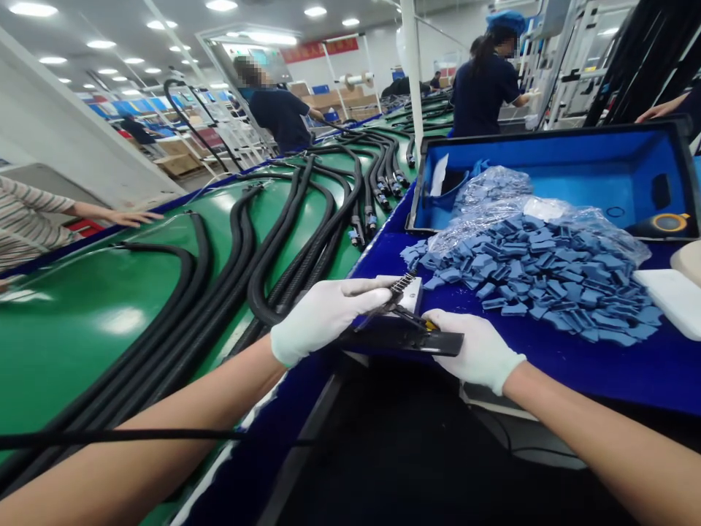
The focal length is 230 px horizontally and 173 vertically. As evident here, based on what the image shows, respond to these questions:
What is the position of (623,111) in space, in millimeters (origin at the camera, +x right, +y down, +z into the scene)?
(1605, -1200, 1019)

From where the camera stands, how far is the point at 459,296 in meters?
0.400

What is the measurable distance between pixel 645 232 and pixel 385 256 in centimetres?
57.0

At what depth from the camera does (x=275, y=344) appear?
0.874 feet

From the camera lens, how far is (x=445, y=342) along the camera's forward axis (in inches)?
8.84

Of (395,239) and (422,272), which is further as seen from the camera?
(395,239)

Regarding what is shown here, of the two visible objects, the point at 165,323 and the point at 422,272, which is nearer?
the point at 422,272

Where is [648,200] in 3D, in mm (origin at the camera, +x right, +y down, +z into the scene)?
(794, -225, 448)

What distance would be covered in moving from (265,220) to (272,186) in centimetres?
62.6

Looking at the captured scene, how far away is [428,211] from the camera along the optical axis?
744 mm

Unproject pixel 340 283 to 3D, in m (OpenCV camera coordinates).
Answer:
(-0.009, 0.035, 0.301)

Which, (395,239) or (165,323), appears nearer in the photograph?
(395,239)

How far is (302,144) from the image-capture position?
7.642 ft

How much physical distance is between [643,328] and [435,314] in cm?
30.5

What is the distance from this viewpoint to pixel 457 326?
0.856 feet

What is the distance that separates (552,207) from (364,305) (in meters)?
0.446

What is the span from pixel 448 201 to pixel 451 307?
19.67 inches

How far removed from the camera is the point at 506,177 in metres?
0.524

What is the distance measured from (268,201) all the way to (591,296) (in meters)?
1.403

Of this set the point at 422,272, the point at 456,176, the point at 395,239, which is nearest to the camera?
the point at 422,272

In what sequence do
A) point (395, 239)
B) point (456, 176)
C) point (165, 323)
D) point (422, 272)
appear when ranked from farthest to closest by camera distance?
point (456, 176), point (165, 323), point (395, 239), point (422, 272)

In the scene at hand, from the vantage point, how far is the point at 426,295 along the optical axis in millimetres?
434

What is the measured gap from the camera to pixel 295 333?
0.265 m
